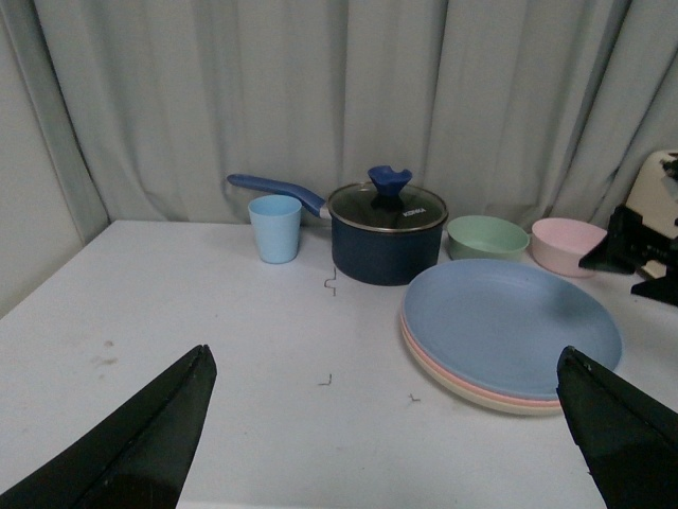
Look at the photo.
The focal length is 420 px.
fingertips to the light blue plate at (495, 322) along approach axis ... 0.322 meters
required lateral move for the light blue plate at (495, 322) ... right
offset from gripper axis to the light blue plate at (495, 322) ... right 0.179 meters, then down 0.247 meters
